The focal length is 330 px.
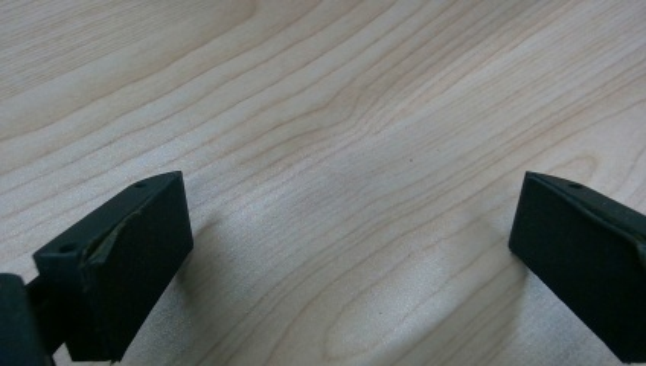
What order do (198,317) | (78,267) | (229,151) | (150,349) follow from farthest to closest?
(229,151), (198,317), (150,349), (78,267)

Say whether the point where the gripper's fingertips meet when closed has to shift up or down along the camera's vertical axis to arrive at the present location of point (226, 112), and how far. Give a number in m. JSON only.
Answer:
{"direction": "up", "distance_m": 0.040}

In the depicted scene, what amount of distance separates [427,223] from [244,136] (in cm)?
8.8

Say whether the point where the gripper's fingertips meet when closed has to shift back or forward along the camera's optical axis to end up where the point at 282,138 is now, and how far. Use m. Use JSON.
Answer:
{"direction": "forward", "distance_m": 0.035}

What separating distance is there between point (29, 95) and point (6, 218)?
0.06 m

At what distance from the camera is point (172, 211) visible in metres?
0.09

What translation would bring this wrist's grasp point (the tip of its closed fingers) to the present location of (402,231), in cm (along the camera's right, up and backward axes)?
(2.3, -1.2, -2.1)

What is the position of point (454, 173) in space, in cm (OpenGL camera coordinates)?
(5.8, 0.4, -14.5)

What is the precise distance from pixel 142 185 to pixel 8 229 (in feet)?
0.30

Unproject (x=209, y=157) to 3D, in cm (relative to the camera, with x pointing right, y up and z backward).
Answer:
(-5.0, 1.1, -14.4)

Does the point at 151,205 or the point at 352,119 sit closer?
the point at 151,205

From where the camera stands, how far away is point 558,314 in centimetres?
12.0

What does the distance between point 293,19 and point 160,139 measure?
0.09 m

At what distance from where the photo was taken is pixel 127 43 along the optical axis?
168 mm

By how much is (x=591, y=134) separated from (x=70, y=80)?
0.818 ft

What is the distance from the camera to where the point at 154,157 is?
0.471 feet

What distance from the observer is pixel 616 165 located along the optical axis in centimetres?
14.8

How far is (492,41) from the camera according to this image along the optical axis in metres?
0.17

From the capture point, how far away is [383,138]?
15.0 centimetres

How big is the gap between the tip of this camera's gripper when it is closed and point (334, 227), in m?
0.02

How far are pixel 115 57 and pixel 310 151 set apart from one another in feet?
0.36

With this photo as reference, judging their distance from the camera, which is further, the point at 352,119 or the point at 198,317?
the point at 352,119

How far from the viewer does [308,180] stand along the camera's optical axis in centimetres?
14.1

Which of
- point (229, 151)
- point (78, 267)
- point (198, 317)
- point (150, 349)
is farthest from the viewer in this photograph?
point (229, 151)

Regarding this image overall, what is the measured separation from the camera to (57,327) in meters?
0.06

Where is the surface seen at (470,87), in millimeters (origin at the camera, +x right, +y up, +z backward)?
(72, 47, -162)

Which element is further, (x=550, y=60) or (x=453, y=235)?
(x=550, y=60)
